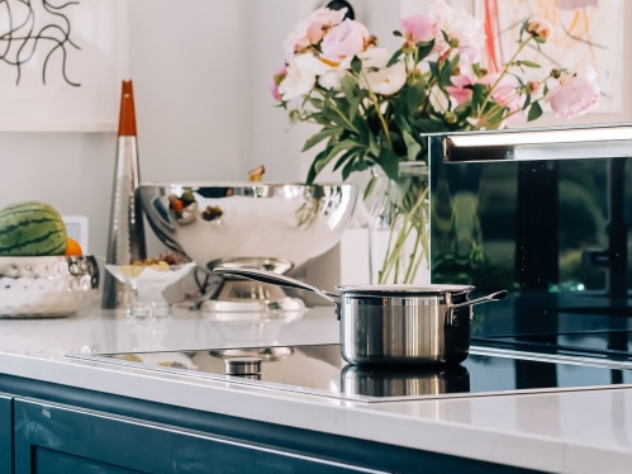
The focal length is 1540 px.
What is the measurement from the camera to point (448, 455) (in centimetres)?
145

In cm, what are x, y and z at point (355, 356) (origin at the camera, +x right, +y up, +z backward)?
(5, -14, -186)

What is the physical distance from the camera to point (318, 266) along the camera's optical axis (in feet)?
10.3

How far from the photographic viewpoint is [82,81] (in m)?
3.32

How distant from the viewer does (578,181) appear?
6.75 feet

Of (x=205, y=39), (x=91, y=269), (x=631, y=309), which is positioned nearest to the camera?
(x=631, y=309)

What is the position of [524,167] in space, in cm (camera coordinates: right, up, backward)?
(28, 9, -213)

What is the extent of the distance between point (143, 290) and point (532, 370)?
1.15 m

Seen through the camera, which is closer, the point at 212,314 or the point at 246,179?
the point at 212,314

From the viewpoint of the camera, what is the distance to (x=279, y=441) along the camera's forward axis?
1654mm

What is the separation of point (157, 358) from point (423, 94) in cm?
76

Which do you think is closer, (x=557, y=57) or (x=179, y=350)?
(x=179, y=350)

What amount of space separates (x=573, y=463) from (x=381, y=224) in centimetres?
133

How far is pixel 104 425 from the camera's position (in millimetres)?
1940

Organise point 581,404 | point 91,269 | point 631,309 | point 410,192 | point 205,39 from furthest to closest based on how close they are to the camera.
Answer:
point 205,39 > point 91,269 > point 410,192 > point 631,309 > point 581,404

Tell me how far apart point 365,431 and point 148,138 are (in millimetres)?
2010

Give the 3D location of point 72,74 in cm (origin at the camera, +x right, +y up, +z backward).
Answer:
(-53, 35, -332)

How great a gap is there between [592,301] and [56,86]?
161 cm

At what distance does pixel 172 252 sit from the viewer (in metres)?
3.10

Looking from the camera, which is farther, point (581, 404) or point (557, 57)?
point (557, 57)

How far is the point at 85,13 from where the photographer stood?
10.9 feet

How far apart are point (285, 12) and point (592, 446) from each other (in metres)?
2.26

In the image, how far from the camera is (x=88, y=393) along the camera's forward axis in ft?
6.54
